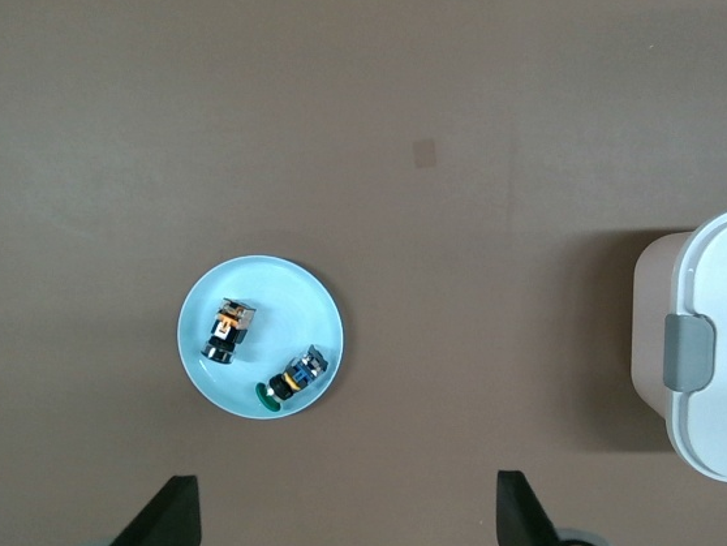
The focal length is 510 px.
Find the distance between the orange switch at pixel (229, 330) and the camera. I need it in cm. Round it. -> ~54 centimeters
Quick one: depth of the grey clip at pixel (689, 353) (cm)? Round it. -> ~40 centimeters
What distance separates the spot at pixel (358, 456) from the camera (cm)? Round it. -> ~58 centimeters
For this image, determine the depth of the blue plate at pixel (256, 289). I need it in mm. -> ~576 millimeters
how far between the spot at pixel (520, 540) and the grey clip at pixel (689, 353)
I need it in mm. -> ~358 millimeters
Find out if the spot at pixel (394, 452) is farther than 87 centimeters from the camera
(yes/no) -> no
